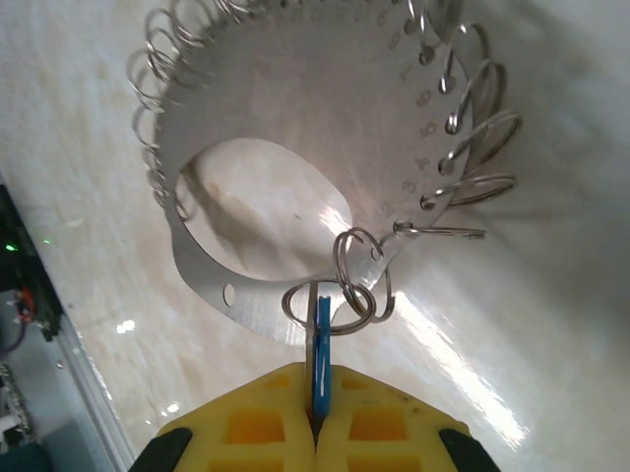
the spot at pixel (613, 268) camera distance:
92 mm.
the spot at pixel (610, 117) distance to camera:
87 mm.
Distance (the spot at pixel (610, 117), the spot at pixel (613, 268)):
35 mm.
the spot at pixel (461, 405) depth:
124 mm.
